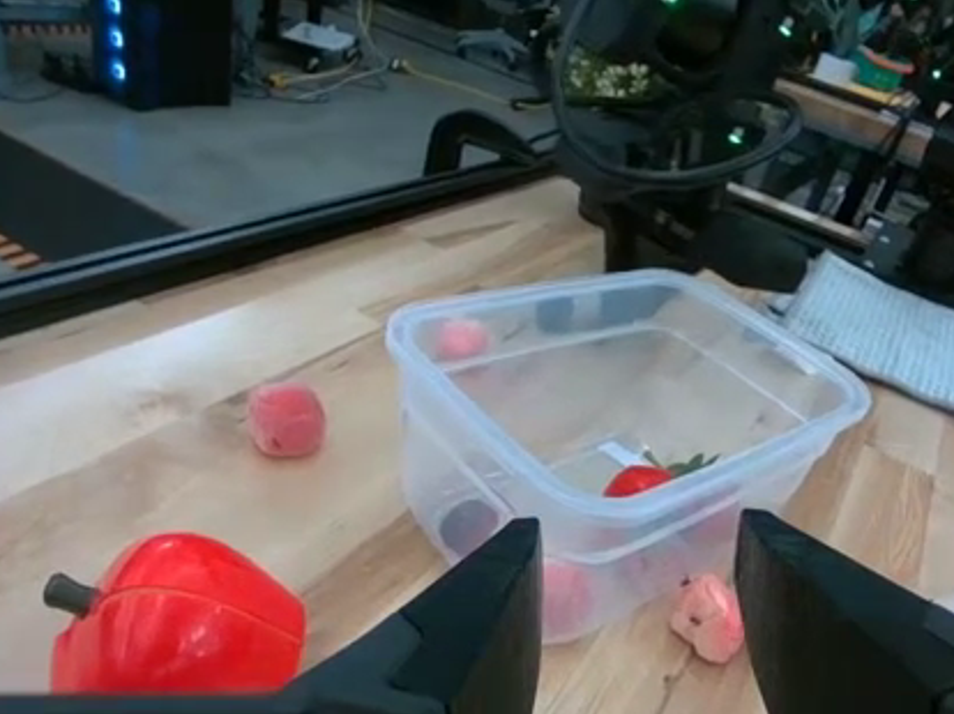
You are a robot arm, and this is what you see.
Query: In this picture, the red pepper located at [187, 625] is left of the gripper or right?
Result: Looks like left.
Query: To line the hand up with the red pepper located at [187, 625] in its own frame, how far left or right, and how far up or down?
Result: Go 10.4 centimetres left and 5.6 centimetres down.
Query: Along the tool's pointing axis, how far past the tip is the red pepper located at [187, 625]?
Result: Close to 5.8 centimetres.
